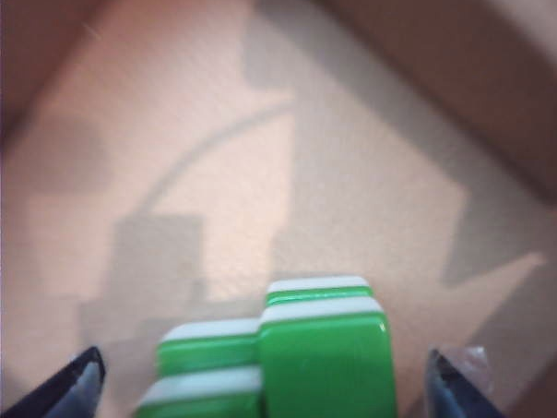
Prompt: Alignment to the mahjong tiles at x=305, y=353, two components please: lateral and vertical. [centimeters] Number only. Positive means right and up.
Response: (1, 0)

